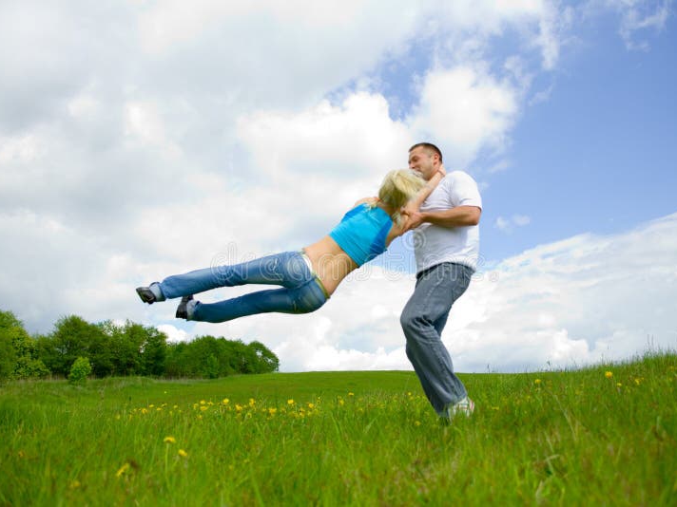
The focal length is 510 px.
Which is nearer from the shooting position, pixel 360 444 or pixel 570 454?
pixel 570 454

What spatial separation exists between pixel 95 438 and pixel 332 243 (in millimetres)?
3117

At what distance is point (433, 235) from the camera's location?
5.37 meters

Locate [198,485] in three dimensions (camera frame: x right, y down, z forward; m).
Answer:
(-0.87, 1.44, 3.15)

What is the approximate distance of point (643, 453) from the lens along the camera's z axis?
9.28 ft

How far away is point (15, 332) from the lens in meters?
60.9

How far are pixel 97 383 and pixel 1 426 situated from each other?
156 feet

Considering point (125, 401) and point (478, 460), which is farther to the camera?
point (125, 401)

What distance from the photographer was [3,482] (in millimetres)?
3490

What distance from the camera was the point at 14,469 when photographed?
3.76 meters

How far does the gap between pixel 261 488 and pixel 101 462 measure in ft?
4.74

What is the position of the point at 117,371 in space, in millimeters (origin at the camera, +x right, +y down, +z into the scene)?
(-28311, 15185, 65769)

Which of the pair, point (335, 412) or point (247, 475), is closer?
point (247, 475)

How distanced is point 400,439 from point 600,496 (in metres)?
1.92

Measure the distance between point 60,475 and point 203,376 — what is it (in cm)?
6803

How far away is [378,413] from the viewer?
18.6ft

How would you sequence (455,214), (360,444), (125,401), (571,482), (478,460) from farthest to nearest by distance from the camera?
(125,401)
(455,214)
(360,444)
(478,460)
(571,482)

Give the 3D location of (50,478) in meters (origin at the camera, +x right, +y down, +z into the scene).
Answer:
(-1.90, 1.48, 3.40)

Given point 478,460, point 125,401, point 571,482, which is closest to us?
point 571,482

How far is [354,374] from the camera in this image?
4104cm

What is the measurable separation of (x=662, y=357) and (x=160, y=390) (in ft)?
119

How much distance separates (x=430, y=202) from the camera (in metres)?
5.55

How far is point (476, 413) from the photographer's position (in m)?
4.90
